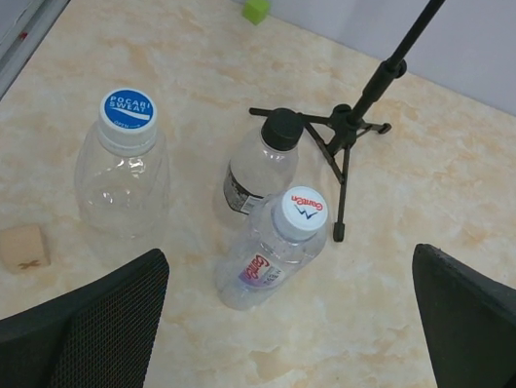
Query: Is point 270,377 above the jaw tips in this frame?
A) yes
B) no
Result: B)
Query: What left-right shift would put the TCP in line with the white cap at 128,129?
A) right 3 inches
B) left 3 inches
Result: B)
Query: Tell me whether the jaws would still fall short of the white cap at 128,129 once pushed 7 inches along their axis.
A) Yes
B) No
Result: B)
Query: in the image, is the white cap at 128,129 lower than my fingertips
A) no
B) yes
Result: A)
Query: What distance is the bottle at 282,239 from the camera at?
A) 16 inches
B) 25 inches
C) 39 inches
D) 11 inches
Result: D)
